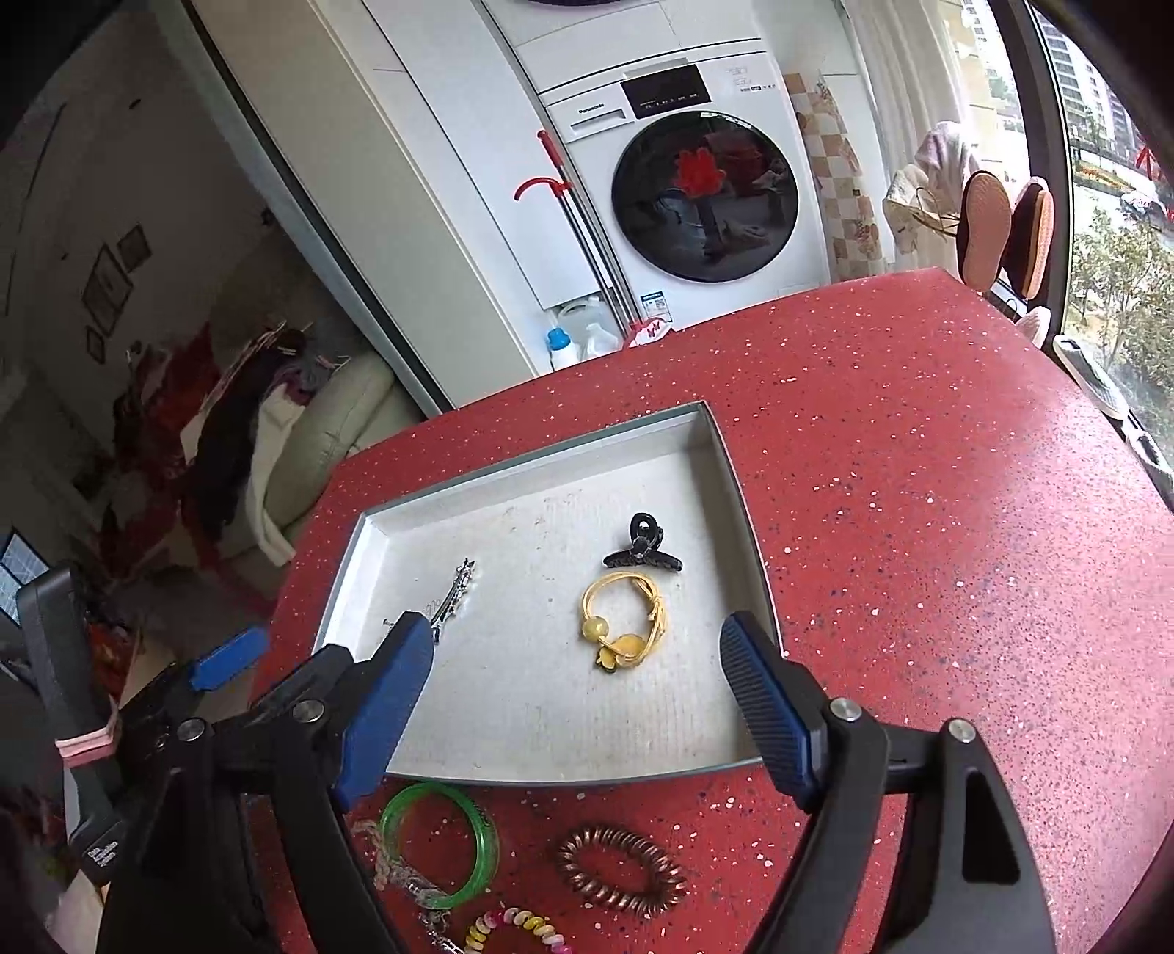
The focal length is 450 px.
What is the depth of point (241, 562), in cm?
107.7
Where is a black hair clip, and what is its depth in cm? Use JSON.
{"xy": [646, 531], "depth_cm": 24.7}
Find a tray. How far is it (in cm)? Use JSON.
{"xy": [515, 704], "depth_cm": 22.5}
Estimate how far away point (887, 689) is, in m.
0.154
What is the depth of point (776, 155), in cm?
80.0
